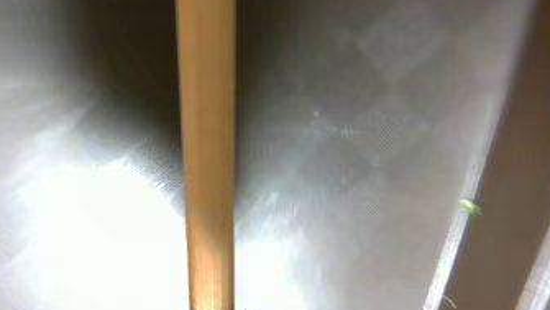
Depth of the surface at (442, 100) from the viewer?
It's roughly 11.1 centimetres from the lens.
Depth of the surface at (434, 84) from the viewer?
It's roughly 10.9 centimetres from the lens.
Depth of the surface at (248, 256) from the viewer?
It's roughly 12.4 centimetres from the lens.
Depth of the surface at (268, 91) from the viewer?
It's roughly 10.5 centimetres from the lens.
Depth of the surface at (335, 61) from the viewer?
It's roughly 10.4 centimetres from the lens.
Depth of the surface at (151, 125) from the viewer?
It's roughly 10.6 centimetres from the lens.
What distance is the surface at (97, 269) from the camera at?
Maybe 12.0 centimetres.
